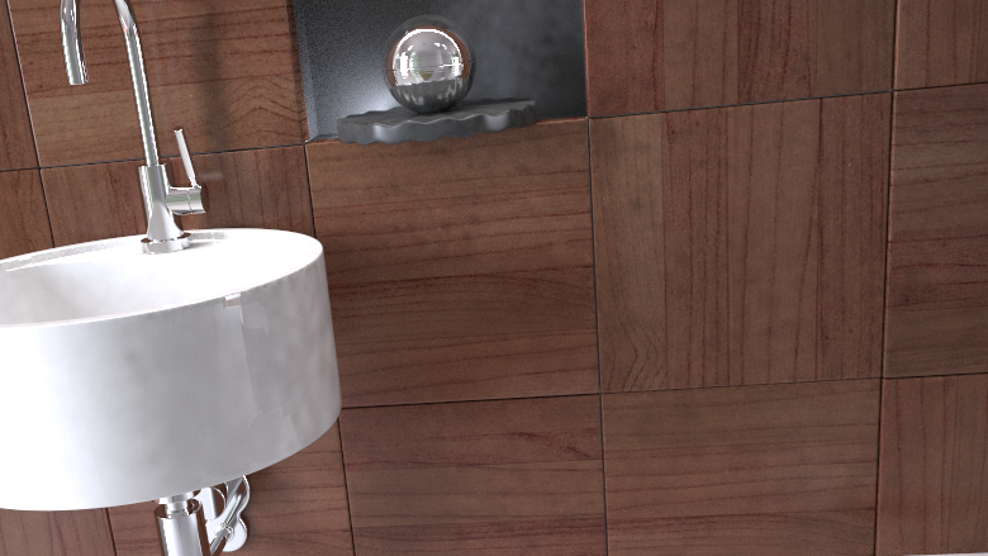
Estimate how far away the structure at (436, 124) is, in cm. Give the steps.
Edges: (336, 130), (535, 115)
Physical size ≈ 22.1 cm
Size in pixels = sqrt((535 - 336)^2 + (130 - 115)^2) = 200 px
Focal length ≈ 1120 px
Depth = focal length * physical size / size in pixels = 1120 * 22.1 / 200 = 123.8 cm
